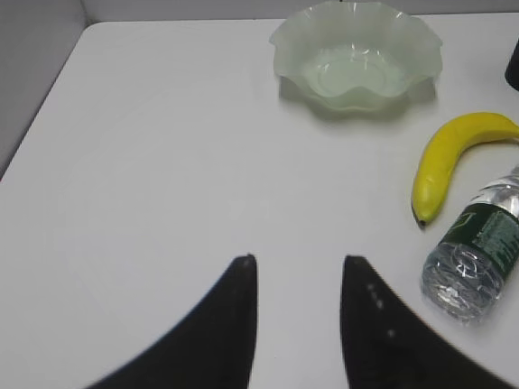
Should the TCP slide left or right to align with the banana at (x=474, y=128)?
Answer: Right.
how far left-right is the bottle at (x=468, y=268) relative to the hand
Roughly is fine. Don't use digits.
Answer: Right five inches.
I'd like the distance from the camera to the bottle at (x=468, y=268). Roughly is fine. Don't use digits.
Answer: Fourteen inches.
